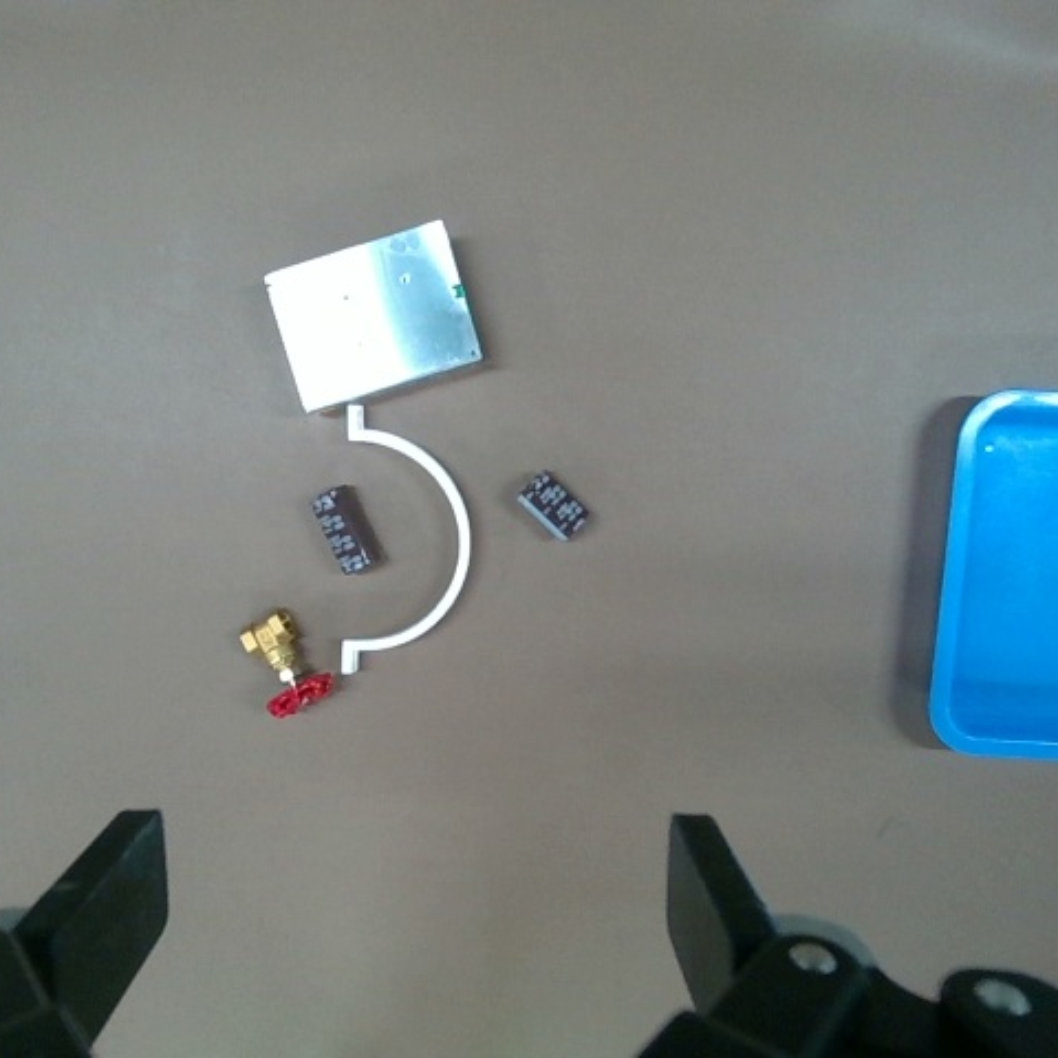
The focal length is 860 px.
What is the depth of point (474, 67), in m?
0.607
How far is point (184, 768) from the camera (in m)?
0.669
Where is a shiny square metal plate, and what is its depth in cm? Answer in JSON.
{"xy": [371, 318], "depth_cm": 59.1}
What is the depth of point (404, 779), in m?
0.664
